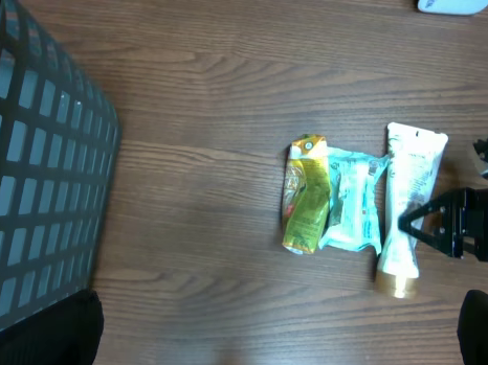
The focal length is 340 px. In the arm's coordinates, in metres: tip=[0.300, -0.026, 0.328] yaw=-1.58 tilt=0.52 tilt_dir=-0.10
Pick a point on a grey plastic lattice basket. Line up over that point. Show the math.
Grey plastic lattice basket: at (29, 130)
Where the gripper would land: (259, 232)
Gap right in the picture ≈ -0.159 m
Gap up in the picture ≈ 0.081 m
Picture right, in the arm's axes = (cos(yaw), sin(yaw)) = (cos(-1.58), sin(-1.58)) = (-0.009, -1.000)
Picture up, in the arm's axes = (-sin(yaw), cos(yaw)) = (1.000, -0.009)
Move = gap right × picture right + gap up × picture up = -0.159 × (-0.009, -1.000) + 0.081 × (1.000, -0.009) = (0.082, 0.158) m
Target = tip + move = (0.300, -0.026) + (0.082, 0.158) = (0.382, 0.132) m
Distance to move = √(0.082² + 0.158²) = 0.178 m
Lined up to begin with (within 0.02 m)? 0.178 ≥ 0.02, so no
